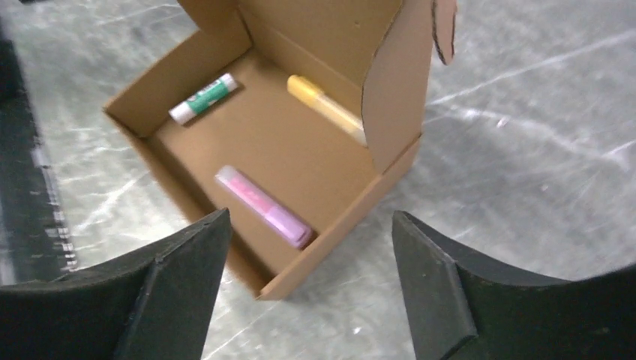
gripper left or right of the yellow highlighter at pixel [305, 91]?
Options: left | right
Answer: right
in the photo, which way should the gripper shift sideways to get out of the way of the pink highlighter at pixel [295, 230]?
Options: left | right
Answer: right
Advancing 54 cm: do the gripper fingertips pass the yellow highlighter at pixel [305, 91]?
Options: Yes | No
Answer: Yes
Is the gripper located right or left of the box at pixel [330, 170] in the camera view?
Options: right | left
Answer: left
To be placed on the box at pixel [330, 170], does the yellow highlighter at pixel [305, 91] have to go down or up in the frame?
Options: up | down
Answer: down
